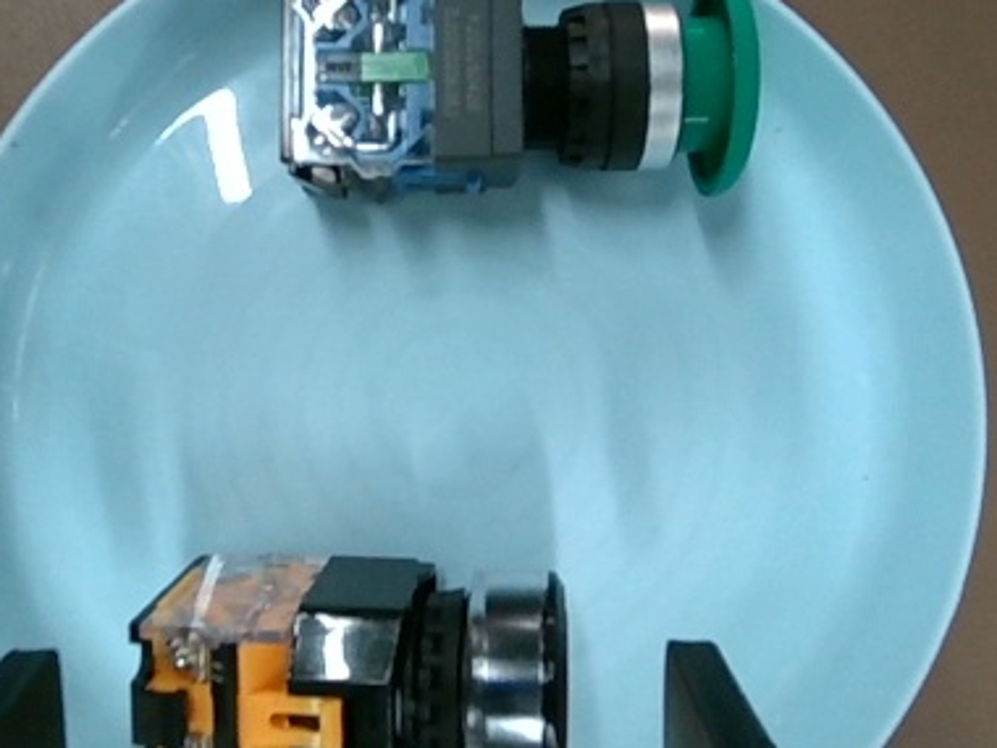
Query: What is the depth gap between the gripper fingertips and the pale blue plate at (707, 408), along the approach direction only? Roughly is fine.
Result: 3cm.
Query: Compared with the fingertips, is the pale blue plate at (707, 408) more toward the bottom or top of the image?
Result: Top.
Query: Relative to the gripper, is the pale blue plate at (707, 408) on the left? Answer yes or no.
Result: No.
